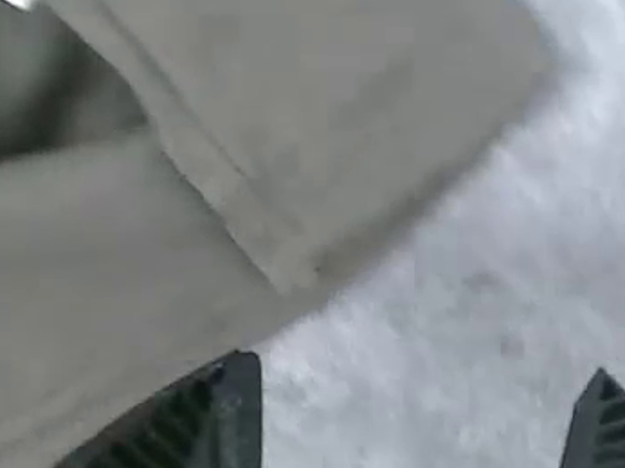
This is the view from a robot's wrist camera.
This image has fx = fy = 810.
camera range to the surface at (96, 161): 0.16 metres.
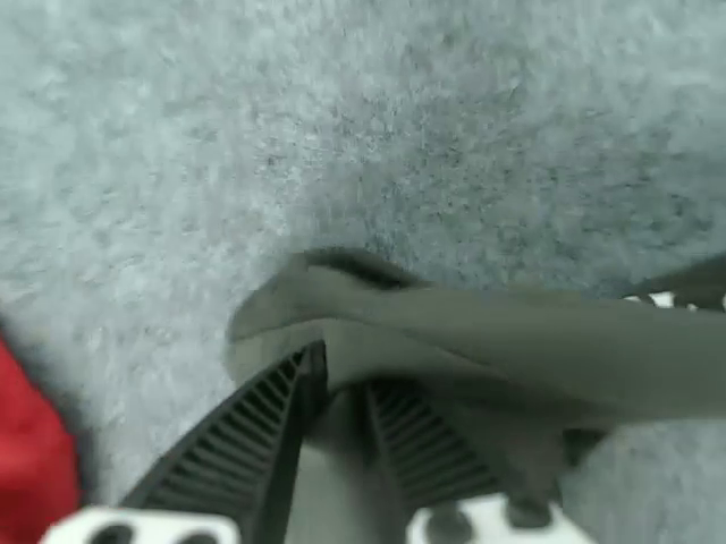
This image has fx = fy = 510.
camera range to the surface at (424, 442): 0.10 metres.
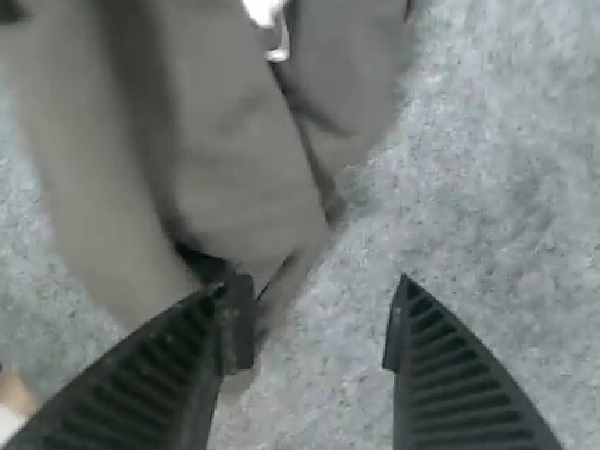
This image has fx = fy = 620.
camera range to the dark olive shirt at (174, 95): 0.21 metres.
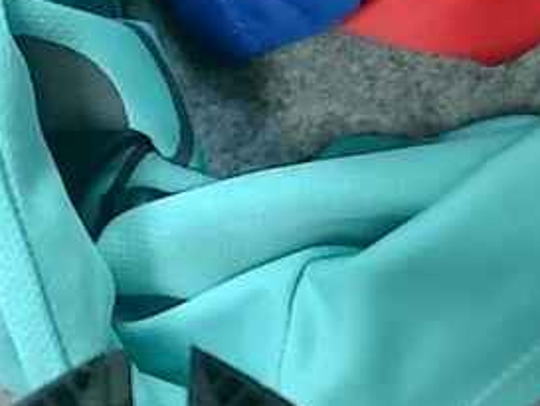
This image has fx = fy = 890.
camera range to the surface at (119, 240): 0.18 metres.
